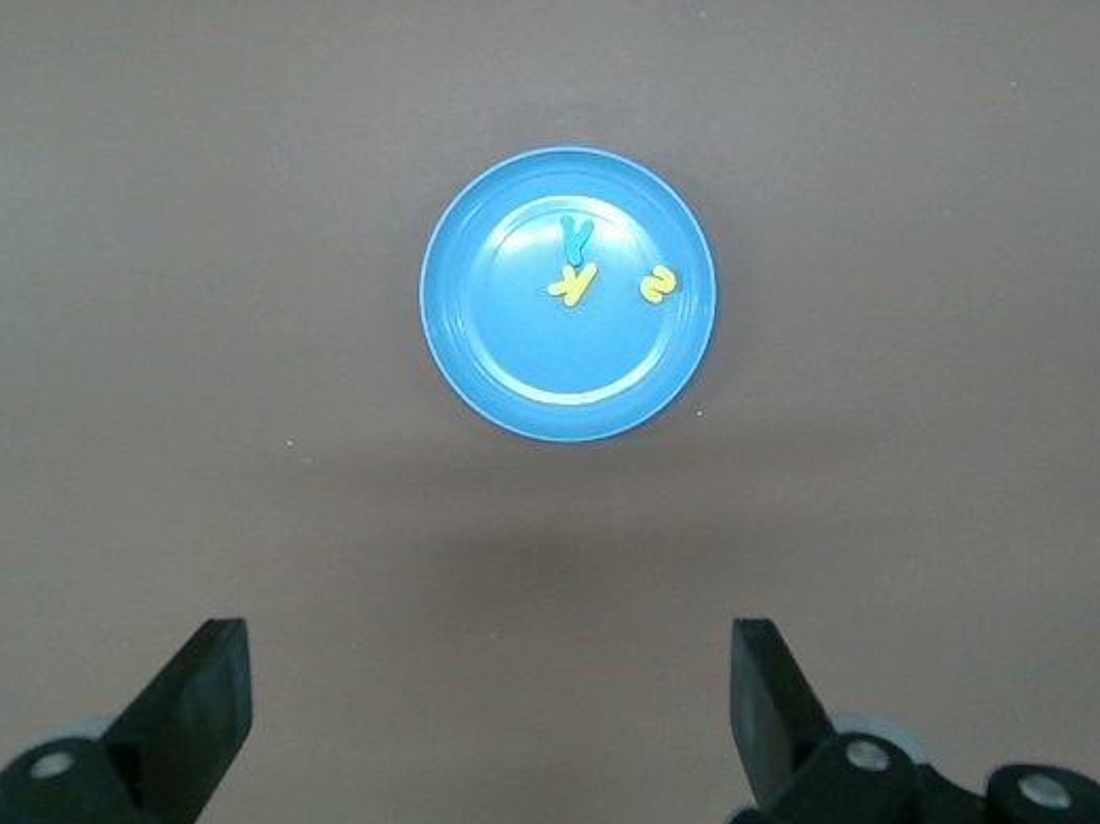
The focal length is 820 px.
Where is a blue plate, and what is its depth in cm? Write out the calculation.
Pixel: (519, 352)
Endpoints: (420, 295), (715, 295)
Span in pixels = 715 - 420 = 295 px
Actual span ≈ 19.7 cm
Distance from the camera = focal length · actual span / span in pixels = 820 · 19.7 / 295 = 54.8 cm
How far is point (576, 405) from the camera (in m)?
0.561
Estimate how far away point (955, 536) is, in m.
0.567
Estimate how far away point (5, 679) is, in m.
0.608
